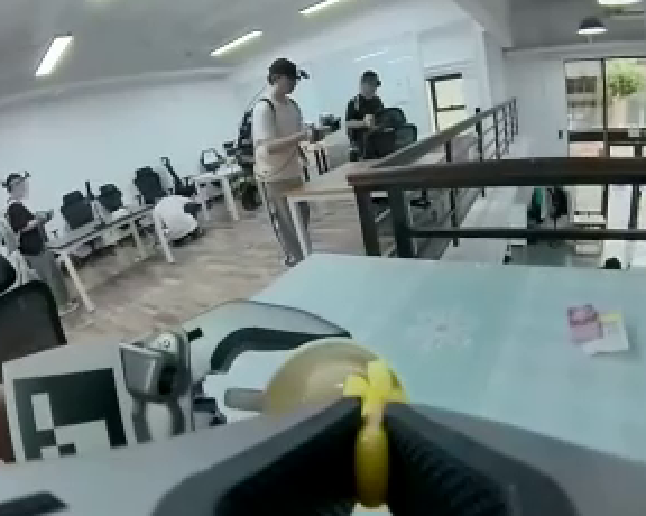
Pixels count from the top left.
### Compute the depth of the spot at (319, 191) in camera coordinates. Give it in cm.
218.4

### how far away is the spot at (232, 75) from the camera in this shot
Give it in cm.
673.3

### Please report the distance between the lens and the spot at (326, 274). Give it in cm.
109.7

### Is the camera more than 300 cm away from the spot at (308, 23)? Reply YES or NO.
YES.

